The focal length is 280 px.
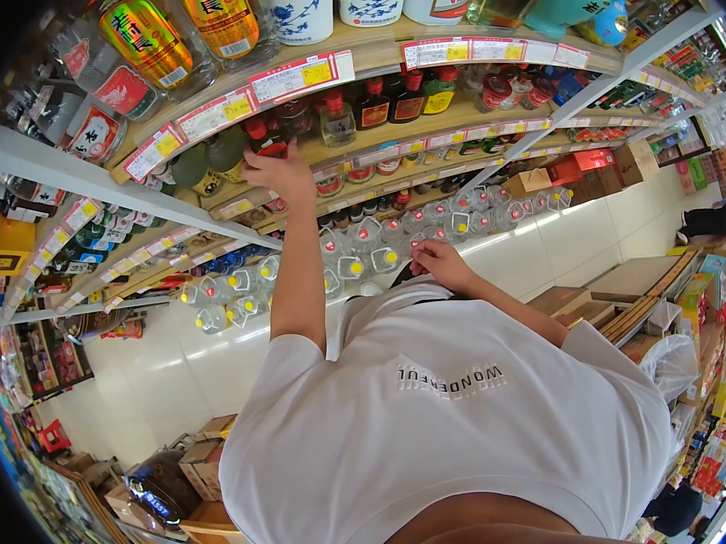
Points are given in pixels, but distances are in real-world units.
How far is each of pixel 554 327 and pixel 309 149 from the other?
0.579 meters

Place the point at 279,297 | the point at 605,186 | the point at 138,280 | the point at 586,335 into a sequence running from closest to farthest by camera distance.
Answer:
the point at 586,335
the point at 279,297
the point at 138,280
the point at 605,186

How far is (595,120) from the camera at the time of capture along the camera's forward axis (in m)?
0.543

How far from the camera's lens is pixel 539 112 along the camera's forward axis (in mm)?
535

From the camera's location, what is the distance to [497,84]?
1.415ft

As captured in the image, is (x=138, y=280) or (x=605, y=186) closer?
(x=138, y=280)

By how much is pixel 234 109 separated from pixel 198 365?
1.929m

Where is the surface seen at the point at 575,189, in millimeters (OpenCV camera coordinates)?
(1443, -580, 1438)

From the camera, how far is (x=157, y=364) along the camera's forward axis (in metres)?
1.603

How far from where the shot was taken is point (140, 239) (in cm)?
53.8

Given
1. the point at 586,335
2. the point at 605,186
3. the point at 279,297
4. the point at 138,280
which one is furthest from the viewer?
the point at 605,186

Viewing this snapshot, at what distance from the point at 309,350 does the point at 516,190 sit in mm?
1357

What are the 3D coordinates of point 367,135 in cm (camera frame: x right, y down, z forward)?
(0.4, -28.2, 53.0)

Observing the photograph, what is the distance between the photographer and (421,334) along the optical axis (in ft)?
1.148

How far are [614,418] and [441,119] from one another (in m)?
0.598

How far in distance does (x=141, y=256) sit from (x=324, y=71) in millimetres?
651

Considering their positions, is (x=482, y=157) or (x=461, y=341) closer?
(x=461, y=341)

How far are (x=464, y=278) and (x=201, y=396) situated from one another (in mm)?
2023

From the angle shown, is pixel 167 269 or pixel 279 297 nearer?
pixel 279 297

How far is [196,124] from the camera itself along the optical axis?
243 millimetres

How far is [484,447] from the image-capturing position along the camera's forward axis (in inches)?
6.51

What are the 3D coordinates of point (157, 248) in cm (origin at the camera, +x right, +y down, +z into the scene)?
(-51.0, -5.9, 55.0)

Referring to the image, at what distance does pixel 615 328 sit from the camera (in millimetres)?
789
